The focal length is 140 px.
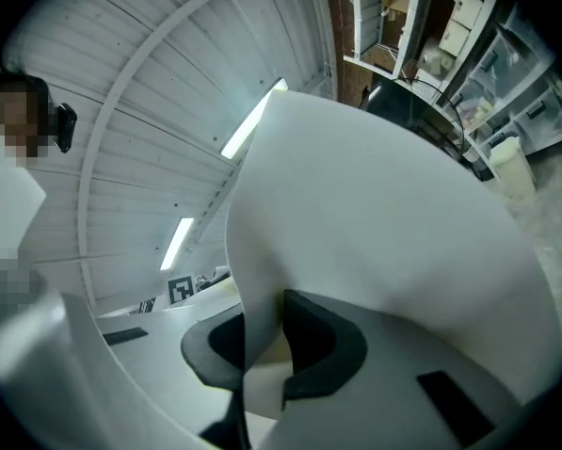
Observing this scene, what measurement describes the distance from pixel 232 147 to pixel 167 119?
2.644 ft

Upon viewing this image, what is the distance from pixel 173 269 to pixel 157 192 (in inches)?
92.78

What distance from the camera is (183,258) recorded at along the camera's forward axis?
2.890 metres

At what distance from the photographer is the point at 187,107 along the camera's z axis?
1105 millimetres

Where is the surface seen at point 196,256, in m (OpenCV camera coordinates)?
(-2.265, 0.858, 3.451)

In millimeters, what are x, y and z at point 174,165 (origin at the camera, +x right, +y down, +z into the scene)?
(-1366, -764, 1493)

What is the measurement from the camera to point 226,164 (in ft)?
7.118

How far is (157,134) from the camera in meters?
1.070

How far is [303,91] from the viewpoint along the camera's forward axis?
193.0cm

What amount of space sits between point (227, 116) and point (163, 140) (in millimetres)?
868

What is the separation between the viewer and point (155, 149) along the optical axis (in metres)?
1.166

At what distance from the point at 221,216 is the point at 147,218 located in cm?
163.6

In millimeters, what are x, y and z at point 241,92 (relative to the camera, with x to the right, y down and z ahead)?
(-499, -1695, 1389)

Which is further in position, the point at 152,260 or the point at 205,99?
the point at 152,260

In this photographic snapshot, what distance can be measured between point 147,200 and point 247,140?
175.6 centimetres

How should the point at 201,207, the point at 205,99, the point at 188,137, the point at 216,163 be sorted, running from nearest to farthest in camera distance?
the point at 205,99 < the point at 188,137 < the point at 216,163 < the point at 201,207

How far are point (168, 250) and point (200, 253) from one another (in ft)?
5.815

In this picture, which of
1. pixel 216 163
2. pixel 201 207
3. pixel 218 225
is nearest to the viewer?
pixel 216 163

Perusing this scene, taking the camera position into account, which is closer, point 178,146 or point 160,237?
point 178,146

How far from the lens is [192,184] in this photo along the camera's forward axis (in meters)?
1.940

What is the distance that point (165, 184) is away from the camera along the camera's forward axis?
61.71 inches

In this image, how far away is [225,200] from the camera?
250.6cm

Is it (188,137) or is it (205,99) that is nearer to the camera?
(205,99)
